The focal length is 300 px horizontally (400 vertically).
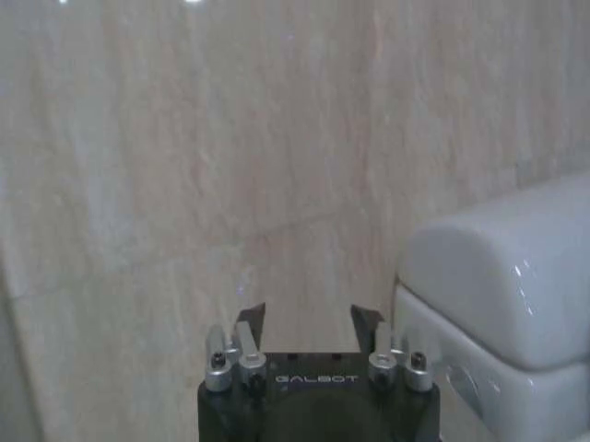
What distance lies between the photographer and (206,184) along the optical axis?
338 mm

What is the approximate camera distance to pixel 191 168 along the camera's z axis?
0.333 metres

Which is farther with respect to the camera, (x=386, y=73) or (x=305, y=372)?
(x=386, y=73)

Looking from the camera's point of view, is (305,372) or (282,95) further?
(282,95)

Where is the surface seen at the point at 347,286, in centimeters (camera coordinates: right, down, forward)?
(6.2, 5.7, 38.1)

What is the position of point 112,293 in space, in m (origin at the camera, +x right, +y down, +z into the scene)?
(-0.203, 0.054, 0.326)

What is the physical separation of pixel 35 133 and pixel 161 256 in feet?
0.493

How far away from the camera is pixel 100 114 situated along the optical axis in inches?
12.19

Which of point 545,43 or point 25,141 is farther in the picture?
point 545,43

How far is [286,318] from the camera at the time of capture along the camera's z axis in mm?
363

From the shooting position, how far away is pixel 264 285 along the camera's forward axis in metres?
0.359

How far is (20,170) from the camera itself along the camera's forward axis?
0.974 feet

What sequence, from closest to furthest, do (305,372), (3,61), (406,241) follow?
(305,372) < (3,61) < (406,241)

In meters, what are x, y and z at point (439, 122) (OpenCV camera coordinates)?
(0.184, -0.103, 0.387)

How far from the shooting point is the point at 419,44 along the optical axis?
1.220 ft

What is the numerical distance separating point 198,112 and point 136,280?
0.509 ft

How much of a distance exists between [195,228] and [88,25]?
187 mm

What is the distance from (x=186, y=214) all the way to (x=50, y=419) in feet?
0.704

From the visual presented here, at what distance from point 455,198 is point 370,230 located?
0.412ft

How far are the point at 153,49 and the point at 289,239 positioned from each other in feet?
0.702

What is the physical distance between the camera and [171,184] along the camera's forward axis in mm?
330

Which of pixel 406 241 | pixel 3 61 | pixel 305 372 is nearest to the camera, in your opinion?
pixel 305 372

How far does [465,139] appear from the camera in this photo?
1.298 feet
